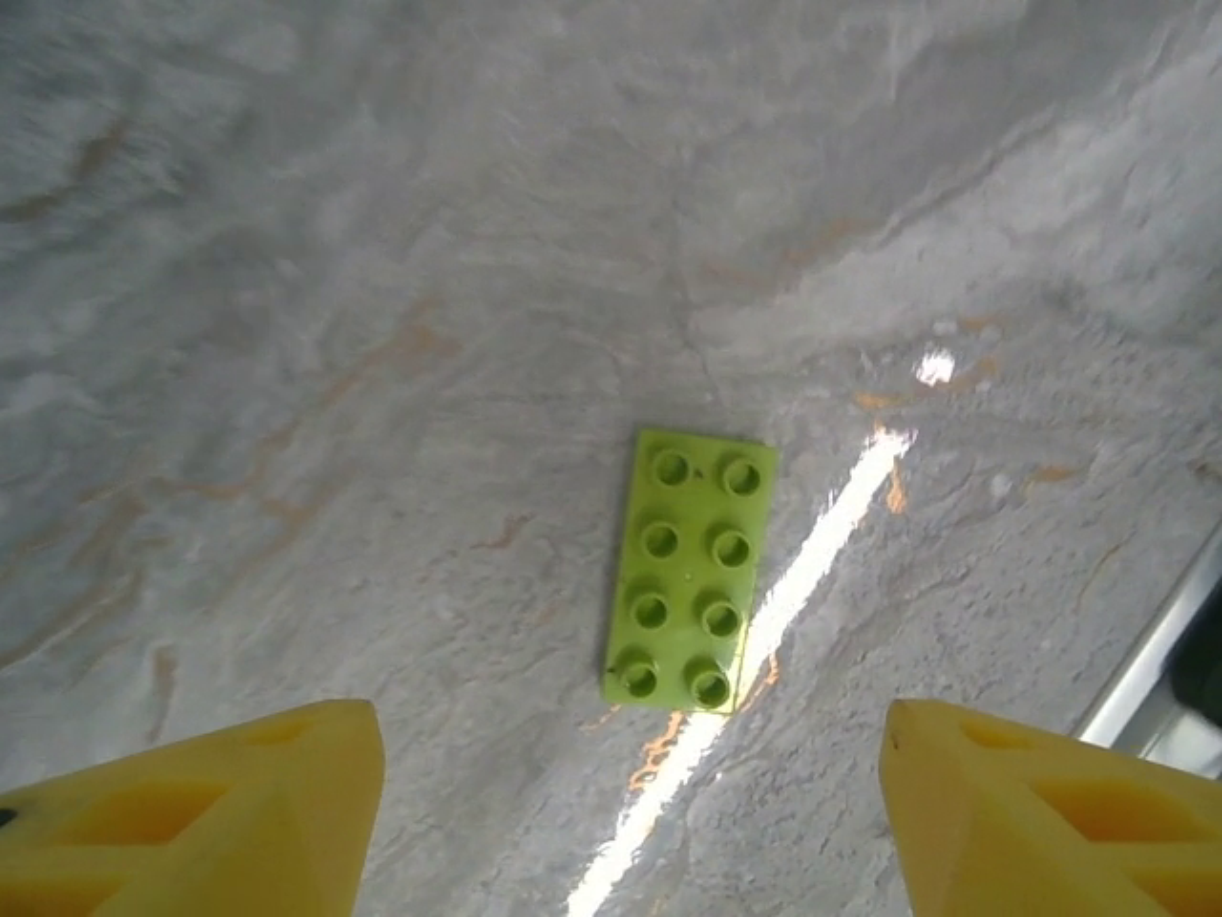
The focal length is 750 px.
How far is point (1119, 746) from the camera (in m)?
0.192
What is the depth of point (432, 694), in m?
0.179
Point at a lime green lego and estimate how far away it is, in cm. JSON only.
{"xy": [701, 488], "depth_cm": 16.8}
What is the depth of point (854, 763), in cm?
18.7
